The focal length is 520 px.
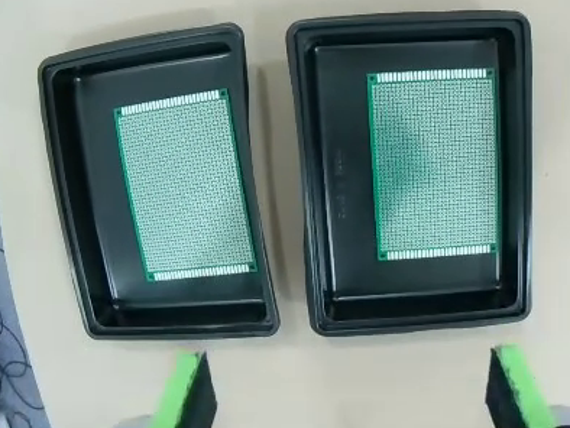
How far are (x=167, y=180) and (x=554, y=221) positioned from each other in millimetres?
257

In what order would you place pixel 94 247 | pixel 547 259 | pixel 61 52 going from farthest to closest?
pixel 94 247, pixel 547 259, pixel 61 52

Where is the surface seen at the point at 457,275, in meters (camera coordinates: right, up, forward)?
(0.113, -0.041, 0.328)

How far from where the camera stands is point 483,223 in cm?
31.7

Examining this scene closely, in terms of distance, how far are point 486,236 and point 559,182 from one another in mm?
60

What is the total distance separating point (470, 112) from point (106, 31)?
0.241 m

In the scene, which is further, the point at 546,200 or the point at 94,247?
the point at 94,247

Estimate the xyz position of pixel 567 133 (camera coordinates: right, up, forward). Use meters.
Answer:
(0.180, 0.051, 0.297)

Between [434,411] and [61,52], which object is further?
[434,411]

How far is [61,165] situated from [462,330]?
0.286 meters

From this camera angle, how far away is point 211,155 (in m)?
0.328

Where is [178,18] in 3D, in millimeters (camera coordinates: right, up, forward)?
(-70, 123, 312)

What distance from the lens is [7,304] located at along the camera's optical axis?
4.662ft

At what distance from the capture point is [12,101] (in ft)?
1.118

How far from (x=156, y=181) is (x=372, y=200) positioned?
140 mm

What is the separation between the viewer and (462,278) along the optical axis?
1.078ft

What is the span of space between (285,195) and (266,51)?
91 millimetres

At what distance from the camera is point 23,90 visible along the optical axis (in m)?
0.338

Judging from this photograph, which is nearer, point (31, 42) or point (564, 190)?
point (564, 190)

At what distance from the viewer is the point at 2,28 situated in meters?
0.329

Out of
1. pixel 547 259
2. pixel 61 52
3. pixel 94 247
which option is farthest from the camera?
pixel 94 247

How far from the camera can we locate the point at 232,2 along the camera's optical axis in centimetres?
30.6

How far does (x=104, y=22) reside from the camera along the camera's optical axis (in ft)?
1.046
